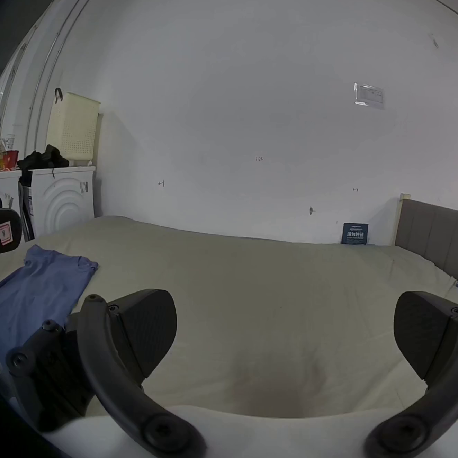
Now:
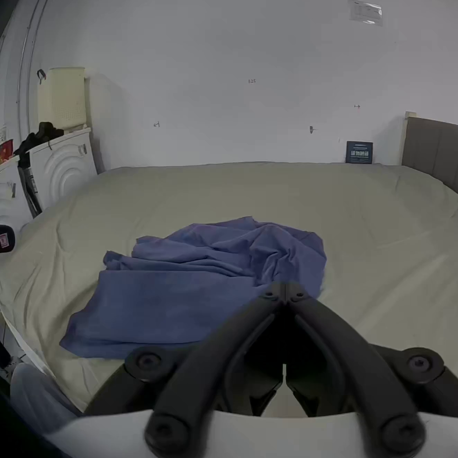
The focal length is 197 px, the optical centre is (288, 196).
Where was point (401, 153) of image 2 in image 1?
[394, 234]
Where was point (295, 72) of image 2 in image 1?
[300, 154]
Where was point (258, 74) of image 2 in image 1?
[265, 152]
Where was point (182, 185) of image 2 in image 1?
[183, 255]
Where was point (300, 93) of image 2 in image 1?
[303, 175]
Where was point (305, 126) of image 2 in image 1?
[305, 207]
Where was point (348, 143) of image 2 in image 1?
[345, 224]
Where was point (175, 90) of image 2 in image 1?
[183, 154]
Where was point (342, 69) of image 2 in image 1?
[344, 153]
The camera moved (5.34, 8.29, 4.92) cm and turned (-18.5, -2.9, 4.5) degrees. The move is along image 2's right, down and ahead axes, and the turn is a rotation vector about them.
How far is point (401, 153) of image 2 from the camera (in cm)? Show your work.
Match in image 1: (394, 234)
Lens distortion: too large to triangulate
Depth by eye ≈ 110.4 cm
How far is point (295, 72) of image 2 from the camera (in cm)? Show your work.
Match in image 1: (300, 154)
Lens distortion: too large to triangulate
Depth by eye ≈ 96.5 cm
